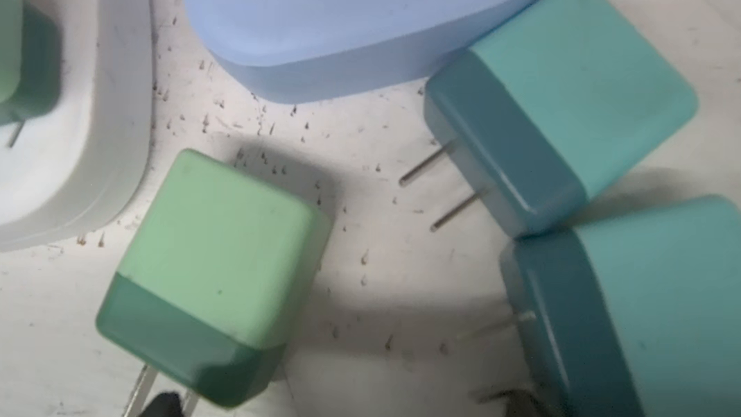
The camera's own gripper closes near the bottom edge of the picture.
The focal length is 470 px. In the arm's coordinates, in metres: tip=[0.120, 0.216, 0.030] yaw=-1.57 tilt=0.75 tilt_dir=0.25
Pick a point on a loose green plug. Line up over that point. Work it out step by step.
Loose green plug: pixel (215, 270)
Spot straight below the gripper: (362, 385)
Offset right in the image ~ -0.028 m
Offset up in the image ~ 0.026 m
Image right, in the arm's axes = (cos(yaw), sin(yaw)) = (cos(-1.57), sin(-1.57)) = (0.001, -1.000)
Image up, in the arm's axes = (-sin(yaw), cos(yaw)) = (1.000, 0.001)
Move = offset right * image right + offset up * image up = -0.028 * (0.001, -1.000) + 0.026 * (1.000, 0.001) = (0.026, 0.028) m
Target = tip + move = (0.120, 0.216) + (0.026, 0.028) = (0.146, 0.244) m
Length of the move = sqrt(0.026**2 + 0.028**2) = 0.038 m
Already lined up (within 0.02 m)? 0.038 >= 0.02, so no
